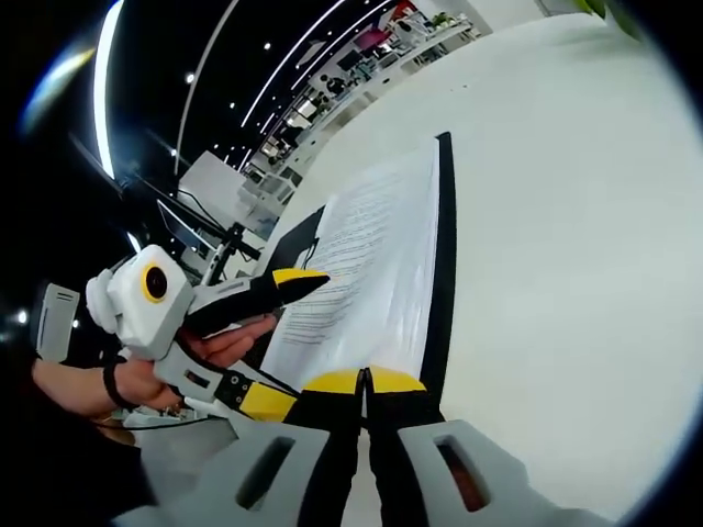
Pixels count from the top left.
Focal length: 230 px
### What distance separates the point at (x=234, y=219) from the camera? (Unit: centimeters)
384.7

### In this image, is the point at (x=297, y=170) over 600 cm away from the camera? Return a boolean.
False

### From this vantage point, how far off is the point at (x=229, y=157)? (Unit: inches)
177.3

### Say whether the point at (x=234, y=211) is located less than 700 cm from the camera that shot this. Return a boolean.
True

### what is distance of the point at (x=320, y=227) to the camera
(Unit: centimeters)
35.8

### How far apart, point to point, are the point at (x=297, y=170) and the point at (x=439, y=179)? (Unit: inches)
118.1

